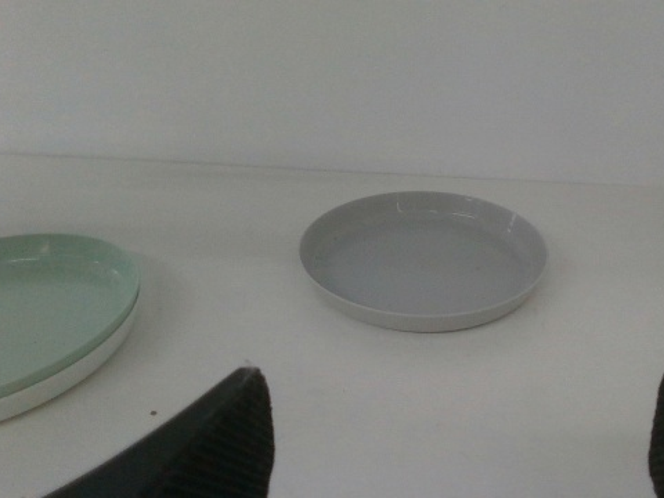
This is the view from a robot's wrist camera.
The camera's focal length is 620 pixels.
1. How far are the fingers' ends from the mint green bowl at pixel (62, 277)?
0.414 m
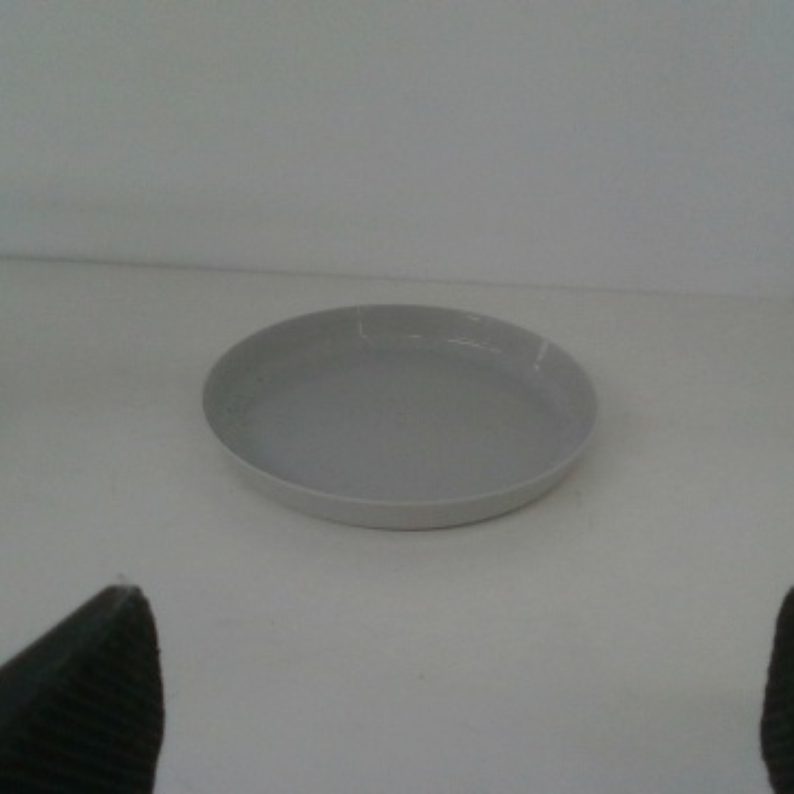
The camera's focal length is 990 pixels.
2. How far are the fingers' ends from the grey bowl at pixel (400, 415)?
0.359 m
